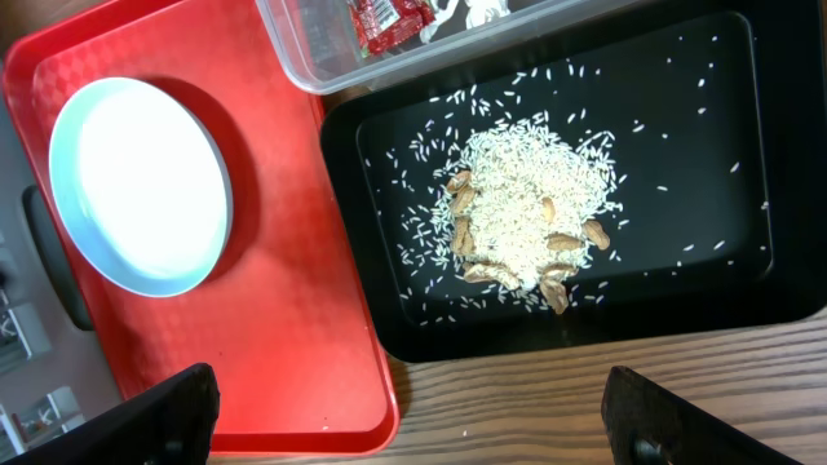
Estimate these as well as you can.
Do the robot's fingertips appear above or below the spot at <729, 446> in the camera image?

Above.

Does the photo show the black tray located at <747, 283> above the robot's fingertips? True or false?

True.

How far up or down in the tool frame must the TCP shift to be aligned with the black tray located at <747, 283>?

Down by 7.0 cm.

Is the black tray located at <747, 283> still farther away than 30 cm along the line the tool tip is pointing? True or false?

False.

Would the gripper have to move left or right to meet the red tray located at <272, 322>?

Left.

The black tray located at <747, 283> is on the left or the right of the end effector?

Right.

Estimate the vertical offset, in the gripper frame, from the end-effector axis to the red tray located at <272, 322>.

Down by 15.5 cm.

